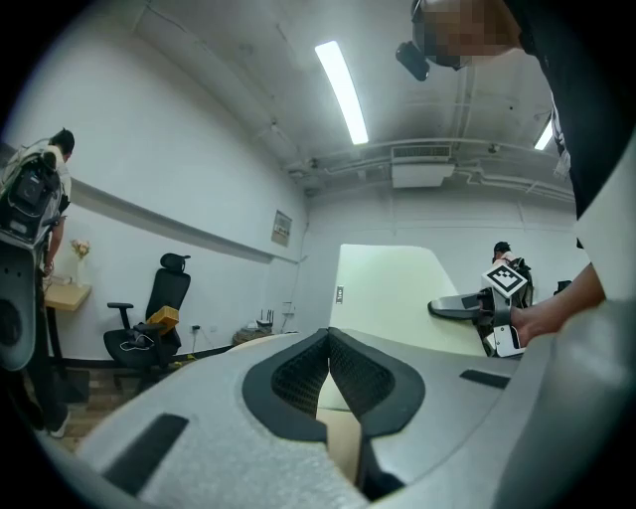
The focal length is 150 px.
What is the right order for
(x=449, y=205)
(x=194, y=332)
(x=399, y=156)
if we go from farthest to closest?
(x=449, y=205)
(x=399, y=156)
(x=194, y=332)

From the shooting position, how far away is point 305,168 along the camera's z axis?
2436 mm

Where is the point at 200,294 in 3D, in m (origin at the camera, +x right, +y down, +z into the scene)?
(-1.334, 0.450, 1.366)

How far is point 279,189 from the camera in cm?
235.0

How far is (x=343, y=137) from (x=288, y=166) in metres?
1.01

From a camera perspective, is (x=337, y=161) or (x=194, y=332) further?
(x=337, y=161)

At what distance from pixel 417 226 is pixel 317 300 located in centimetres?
217.3

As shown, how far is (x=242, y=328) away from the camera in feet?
5.96

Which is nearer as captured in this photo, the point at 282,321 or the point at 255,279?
the point at 255,279

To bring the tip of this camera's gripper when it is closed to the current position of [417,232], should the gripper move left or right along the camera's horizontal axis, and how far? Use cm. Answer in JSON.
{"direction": "right", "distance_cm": 160.6}

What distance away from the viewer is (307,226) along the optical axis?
3.05m

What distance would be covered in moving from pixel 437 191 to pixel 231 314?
152.23 inches

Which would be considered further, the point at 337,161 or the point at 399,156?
the point at 337,161

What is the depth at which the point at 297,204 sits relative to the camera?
2827 mm

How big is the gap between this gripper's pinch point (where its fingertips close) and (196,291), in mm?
1859

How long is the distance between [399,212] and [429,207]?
55.3 cm

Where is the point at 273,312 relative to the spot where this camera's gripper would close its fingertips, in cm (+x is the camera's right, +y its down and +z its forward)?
(-73.3, 84.6, 204.5)

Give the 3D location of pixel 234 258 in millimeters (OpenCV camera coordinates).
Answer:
(-1119, 64, 1771)

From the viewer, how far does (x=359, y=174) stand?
2563 mm

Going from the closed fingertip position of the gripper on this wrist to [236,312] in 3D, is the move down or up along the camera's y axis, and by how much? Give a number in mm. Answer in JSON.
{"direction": "down", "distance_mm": 732}

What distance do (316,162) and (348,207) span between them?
3.502 feet

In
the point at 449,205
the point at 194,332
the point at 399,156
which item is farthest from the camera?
the point at 449,205

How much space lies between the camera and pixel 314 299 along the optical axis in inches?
104.09

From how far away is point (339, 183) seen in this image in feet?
9.59

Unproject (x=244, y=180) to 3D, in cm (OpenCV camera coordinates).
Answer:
(-99.8, -96.6, 173.1)

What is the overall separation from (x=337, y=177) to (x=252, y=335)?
309.6 cm

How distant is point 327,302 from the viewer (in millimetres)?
2548
